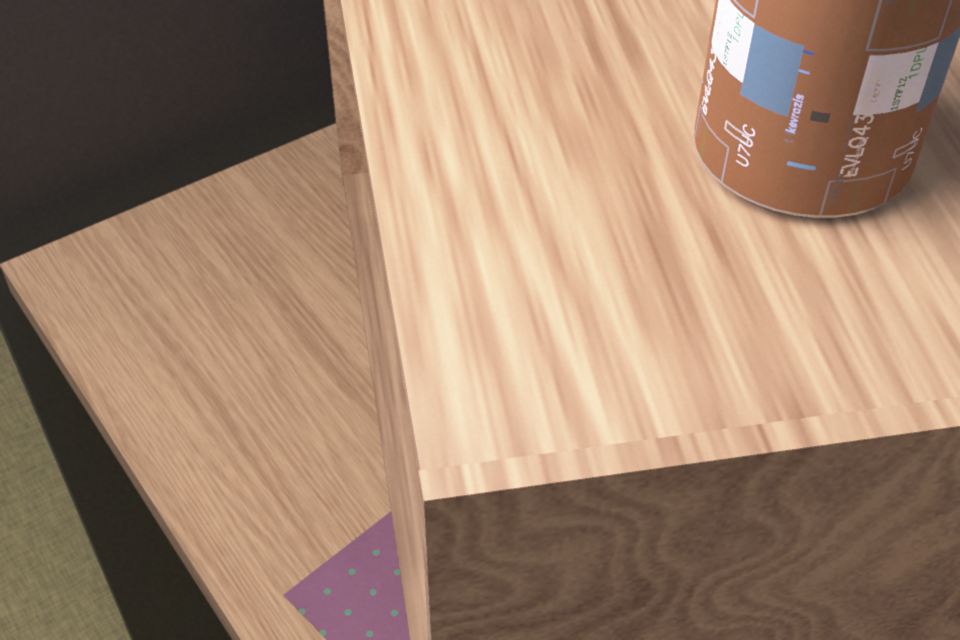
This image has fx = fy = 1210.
- How far back from the lens is the point at (374, 371)?
- about 0.717 meters
- Quick sanity check: the point at (383, 321) more than 1 meter out from the camera?
- no
- Next, the distance between the point at (607, 262) and the point at (276, 34).
- about 0.545 meters
- Which sits closer to the camera, the point at (276, 34) or the point at (509, 530), in this frame?
- the point at (509, 530)
- What is the distance between the point at (435, 315) and the point at (509, 530), measured point to point?
- about 0.070 meters
